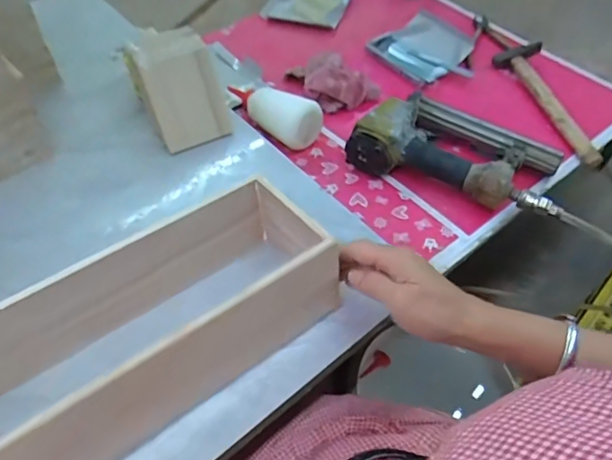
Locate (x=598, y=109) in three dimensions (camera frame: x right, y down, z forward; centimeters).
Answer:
(48.0, -19.8, 82.1)

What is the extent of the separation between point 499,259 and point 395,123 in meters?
0.952

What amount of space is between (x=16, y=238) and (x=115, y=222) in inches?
4.01

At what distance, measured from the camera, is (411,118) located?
0.639m

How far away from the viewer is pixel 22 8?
24.28 inches

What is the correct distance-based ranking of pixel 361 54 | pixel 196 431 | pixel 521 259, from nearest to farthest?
pixel 196 431 < pixel 361 54 < pixel 521 259

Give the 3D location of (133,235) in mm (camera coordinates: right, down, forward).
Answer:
(-198, 7, 573)

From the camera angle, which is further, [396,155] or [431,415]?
[396,155]

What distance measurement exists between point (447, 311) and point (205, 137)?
39.3 cm

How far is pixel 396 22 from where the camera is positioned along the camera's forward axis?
0.939 meters

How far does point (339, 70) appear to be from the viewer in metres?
0.712

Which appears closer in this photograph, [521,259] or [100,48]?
[100,48]

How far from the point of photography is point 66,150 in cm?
64.0

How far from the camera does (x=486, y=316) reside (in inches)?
15.47

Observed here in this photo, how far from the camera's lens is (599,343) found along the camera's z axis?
1.252 ft

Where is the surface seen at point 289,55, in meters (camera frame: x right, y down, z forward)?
(-0.028, -0.292, 0.837)

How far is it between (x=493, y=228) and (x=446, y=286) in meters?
0.220

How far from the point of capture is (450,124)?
2.195 ft

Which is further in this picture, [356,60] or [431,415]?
[356,60]

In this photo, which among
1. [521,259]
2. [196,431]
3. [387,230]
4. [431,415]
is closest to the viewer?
[196,431]

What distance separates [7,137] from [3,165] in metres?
0.035

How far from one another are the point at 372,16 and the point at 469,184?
51.1cm

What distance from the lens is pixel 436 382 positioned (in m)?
0.833
